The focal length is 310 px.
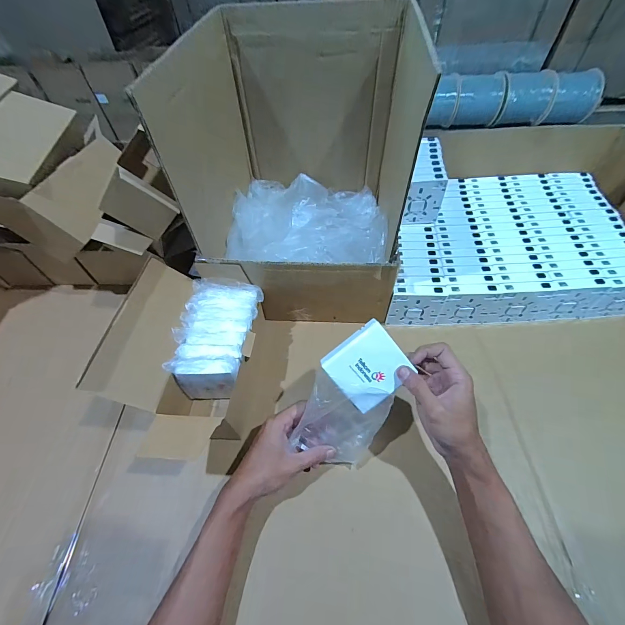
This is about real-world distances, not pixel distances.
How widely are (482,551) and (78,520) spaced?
19.01 inches

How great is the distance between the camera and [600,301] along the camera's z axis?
20.72 inches

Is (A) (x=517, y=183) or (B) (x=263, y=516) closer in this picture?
(B) (x=263, y=516)

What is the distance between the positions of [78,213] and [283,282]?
35.3cm

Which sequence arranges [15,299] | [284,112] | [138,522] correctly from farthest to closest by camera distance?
[15,299] → [284,112] → [138,522]

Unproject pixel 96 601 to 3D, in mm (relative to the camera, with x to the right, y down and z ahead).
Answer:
(-245, 327, 351)

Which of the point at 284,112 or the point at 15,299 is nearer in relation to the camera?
the point at 284,112

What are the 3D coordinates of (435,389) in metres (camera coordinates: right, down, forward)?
(0.154, 0.097, 0.392)

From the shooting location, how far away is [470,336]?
21.51 inches

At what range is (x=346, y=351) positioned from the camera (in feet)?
1.223

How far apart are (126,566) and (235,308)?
348mm

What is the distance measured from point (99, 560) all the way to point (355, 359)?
39.2 centimetres

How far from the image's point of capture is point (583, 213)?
1.970 feet

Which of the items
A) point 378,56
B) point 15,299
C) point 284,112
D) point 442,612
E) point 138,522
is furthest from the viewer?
point 15,299

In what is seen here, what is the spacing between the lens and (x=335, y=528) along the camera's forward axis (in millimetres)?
394

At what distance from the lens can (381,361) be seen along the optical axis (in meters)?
0.375

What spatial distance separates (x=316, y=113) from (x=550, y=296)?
1.674ft

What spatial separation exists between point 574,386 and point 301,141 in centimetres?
62.6

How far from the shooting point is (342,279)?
1.553 ft

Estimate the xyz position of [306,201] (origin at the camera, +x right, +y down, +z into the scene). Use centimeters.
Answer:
(-1.2, -20.2, 57.4)

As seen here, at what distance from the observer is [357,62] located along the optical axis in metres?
0.509

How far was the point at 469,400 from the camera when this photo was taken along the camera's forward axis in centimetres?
35.1

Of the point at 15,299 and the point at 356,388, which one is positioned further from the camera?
the point at 15,299
